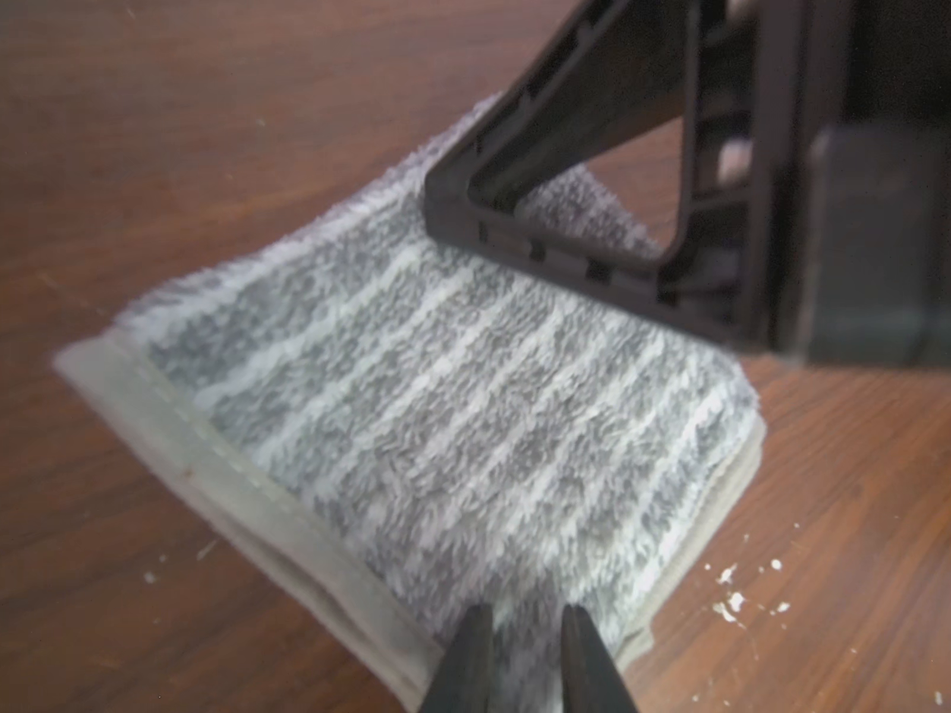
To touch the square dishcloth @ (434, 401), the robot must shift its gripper two centimetres left, three centimetres up and three centimetres forward.
